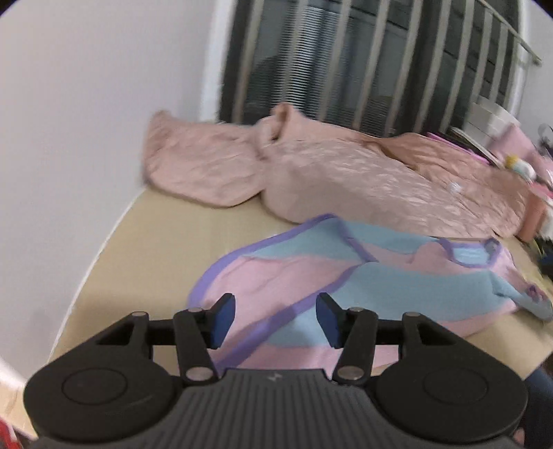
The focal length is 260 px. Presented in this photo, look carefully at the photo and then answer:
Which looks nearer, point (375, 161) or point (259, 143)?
point (259, 143)

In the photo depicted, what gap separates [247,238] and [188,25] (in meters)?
0.489

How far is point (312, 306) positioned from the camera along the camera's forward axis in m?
0.212

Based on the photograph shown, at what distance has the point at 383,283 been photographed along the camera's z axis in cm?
24.5

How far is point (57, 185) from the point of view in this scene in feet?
0.455

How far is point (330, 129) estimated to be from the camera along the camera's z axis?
29.80 inches

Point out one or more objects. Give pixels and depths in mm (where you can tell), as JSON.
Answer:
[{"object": "large pink quilted cover", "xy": [363, 180], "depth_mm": 497}, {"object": "barred window", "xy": [380, 62]}, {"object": "white wall", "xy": [86, 104], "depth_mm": 155}]

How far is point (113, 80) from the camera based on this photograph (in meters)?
0.188

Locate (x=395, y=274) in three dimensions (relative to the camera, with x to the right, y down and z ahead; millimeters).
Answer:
(132, 43, 259)

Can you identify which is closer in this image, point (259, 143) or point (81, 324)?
point (81, 324)

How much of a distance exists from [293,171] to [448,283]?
0.304 meters

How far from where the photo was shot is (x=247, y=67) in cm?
65.6

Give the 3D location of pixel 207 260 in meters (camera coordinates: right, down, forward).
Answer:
(-0.065, 0.024, 0.242)

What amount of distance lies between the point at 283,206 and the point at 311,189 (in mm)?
78

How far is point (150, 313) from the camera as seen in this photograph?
17.9 cm

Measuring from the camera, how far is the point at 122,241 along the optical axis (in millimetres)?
239

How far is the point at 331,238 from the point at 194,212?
16.9 cm
